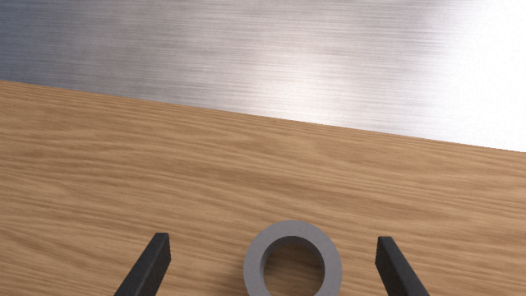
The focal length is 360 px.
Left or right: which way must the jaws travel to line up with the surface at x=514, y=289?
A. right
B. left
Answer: A. right
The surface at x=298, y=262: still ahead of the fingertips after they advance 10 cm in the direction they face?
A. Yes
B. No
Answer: B. No
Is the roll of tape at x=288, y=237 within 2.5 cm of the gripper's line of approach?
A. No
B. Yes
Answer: A. No
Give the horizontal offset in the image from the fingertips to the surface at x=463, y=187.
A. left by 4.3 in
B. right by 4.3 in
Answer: B. right by 4.3 in
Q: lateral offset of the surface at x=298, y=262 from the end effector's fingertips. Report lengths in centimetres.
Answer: right by 1.4 cm
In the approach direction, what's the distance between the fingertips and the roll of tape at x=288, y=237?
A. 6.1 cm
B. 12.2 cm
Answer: A. 6.1 cm
